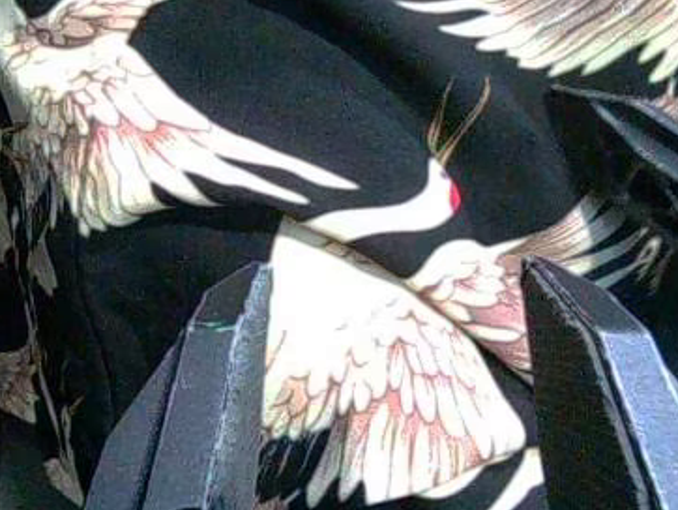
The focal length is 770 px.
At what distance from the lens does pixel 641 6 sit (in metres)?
0.211

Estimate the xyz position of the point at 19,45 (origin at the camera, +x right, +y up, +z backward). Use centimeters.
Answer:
(-9.3, 6.0, -21.4)

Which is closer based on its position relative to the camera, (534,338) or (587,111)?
(534,338)

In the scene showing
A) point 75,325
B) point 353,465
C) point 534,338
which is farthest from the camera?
point 75,325

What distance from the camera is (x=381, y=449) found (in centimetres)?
17.3

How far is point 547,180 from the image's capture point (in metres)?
0.195

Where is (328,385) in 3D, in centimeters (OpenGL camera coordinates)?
(-0.2, -2.9, -17.5)

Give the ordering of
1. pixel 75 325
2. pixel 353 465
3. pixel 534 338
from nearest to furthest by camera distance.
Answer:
pixel 534 338
pixel 353 465
pixel 75 325

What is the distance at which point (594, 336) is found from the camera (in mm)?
88

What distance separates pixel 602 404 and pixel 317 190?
4.33 inches

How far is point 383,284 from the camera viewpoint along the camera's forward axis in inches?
7.18

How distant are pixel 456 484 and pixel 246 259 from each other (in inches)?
2.71

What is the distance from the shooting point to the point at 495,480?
17.8cm

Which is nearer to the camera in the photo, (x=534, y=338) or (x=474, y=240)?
(x=534, y=338)

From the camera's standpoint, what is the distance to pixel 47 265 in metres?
0.214

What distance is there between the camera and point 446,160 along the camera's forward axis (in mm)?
193

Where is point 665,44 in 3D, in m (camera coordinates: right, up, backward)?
(0.090, 0.058, -0.212)

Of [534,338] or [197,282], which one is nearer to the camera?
[534,338]

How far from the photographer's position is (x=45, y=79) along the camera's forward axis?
0.204 m

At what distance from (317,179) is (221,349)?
0.101 metres

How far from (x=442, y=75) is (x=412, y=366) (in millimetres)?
74

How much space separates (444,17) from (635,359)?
13.6 centimetres

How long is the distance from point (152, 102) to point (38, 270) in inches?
2.70
